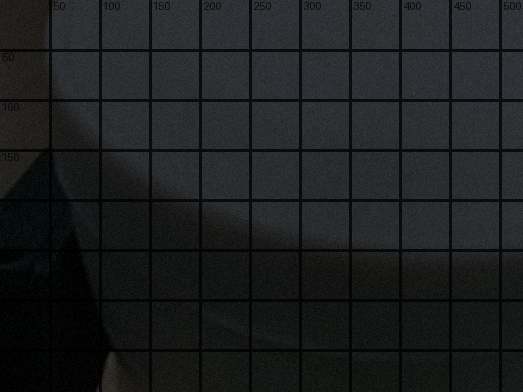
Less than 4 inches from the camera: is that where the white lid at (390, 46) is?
Yes.
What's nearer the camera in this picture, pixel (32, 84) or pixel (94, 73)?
Pixel (94, 73).
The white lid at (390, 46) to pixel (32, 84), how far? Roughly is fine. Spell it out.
Thirteen inches.
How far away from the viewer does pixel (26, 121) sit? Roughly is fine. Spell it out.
Thirteen inches.
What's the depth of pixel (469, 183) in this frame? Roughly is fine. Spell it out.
Two inches.
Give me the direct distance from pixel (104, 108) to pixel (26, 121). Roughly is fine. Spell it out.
Twelve inches.
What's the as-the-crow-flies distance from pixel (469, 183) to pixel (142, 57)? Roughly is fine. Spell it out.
One inch.
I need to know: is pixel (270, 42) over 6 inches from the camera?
No.
